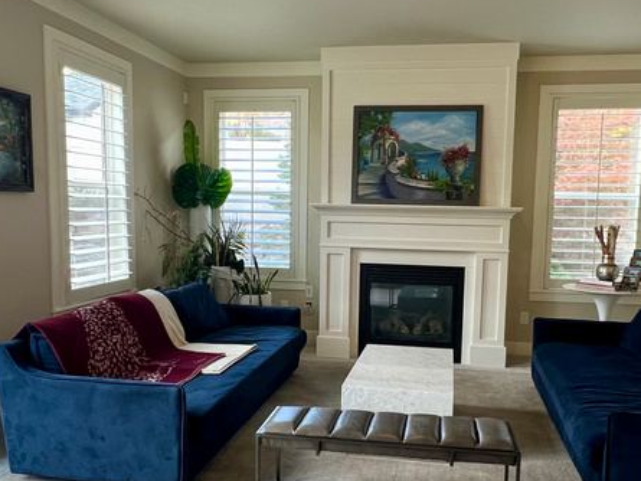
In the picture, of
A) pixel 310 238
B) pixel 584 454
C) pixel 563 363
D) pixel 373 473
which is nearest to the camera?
pixel 584 454

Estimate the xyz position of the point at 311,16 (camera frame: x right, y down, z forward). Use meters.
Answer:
(-0.04, -1.60, 4.40)

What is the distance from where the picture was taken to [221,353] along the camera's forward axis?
3.91 meters

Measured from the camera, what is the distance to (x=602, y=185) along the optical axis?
5.11m

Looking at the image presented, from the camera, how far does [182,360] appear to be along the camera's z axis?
12.4 feet

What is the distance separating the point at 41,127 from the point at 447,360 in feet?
10.0

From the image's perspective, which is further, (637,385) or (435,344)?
(435,344)

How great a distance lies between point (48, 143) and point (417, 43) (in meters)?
2.99

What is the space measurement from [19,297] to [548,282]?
4256 mm

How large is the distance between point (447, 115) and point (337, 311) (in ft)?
6.49

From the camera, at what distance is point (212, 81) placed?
5.95 meters

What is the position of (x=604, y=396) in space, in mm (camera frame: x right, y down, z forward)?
(1533, 846, 3024)

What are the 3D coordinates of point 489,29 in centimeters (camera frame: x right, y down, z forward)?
(132, -160, 457)

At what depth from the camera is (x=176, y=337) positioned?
4126 millimetres

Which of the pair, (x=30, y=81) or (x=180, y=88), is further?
(x=180, y=88)

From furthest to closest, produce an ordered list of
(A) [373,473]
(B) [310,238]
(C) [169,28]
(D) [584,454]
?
(B) [310,238] > (C) [169,28] > (A) [373,473] > (D) [584,454]

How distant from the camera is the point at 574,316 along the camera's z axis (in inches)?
208

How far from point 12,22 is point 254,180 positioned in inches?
101

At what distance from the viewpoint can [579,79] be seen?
16.9 ft

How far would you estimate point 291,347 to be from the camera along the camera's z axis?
4.36 m

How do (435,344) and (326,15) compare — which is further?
(435,344)

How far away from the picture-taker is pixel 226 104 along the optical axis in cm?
592

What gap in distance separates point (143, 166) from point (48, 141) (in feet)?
3.95
